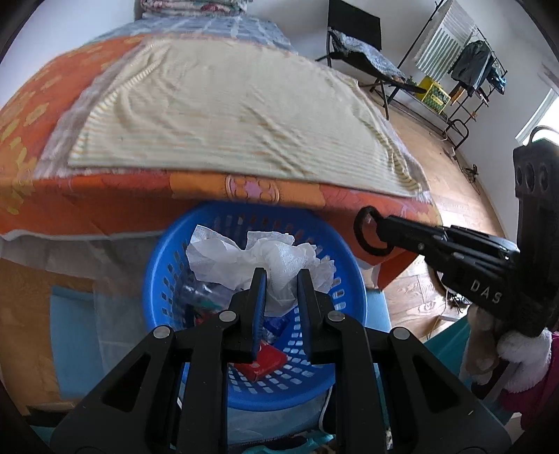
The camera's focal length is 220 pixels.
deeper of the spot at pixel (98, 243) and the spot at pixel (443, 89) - the spot at pixel (443, 89)
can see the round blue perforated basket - yes
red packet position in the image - (260, 363)
